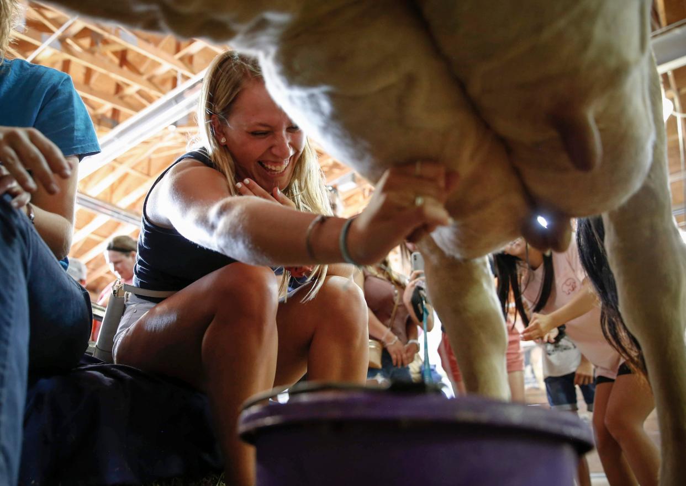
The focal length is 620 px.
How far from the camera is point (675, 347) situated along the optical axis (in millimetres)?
859

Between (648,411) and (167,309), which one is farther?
(648,411)

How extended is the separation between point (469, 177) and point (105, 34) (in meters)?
5.01

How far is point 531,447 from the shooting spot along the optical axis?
0.44 metres

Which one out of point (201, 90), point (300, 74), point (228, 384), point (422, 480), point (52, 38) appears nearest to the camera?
point (422, 480)

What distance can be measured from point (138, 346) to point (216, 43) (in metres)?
0.82

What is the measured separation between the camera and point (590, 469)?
350 cm

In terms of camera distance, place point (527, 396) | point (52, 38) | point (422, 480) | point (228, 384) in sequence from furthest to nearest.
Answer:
point (527, 396) → point (52, 38) → point (228, 384) → point (422, 480)

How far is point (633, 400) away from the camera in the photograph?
2004 millimetres

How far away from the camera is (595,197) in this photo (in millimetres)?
685

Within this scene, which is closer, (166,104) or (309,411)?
(309,411)

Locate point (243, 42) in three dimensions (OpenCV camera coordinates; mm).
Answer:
(-91, -182, 565)

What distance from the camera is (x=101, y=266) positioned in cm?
808

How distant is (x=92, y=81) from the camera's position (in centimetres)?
588

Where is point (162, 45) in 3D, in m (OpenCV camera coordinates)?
(-1.52, -1.66, 5.23)

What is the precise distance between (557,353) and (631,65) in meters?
2.24

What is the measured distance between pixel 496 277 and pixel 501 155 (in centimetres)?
147

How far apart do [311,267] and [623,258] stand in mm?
566

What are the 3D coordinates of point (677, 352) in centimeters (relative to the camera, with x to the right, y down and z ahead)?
(46, 15, 86)

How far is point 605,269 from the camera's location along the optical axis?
1361 millimetres

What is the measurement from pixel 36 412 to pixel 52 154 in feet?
1.65

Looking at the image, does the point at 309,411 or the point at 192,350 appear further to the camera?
the point at 192,350

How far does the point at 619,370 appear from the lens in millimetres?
2068
